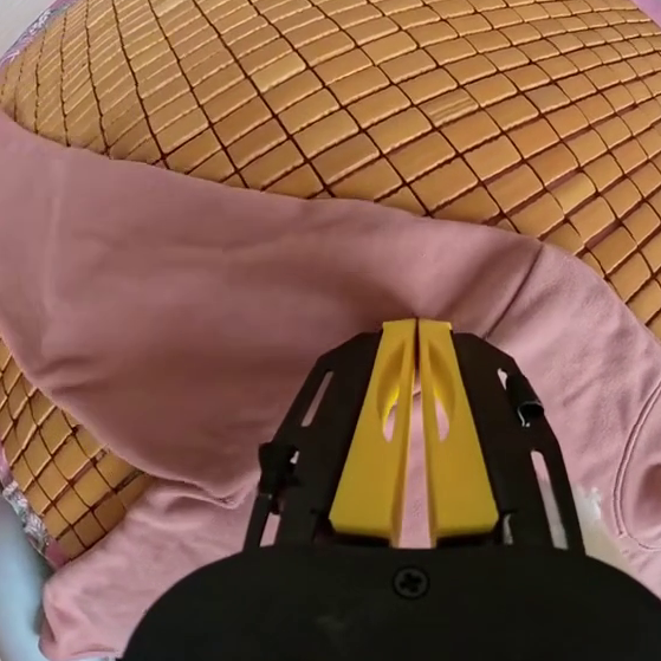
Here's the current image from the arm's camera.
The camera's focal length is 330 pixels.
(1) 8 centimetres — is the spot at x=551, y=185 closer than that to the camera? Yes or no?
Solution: no
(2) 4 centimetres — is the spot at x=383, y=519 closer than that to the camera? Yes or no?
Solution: no
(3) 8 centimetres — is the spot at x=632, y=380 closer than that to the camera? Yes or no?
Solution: no
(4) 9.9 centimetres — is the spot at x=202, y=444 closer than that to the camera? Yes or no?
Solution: no
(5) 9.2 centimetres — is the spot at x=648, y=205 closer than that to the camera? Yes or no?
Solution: no
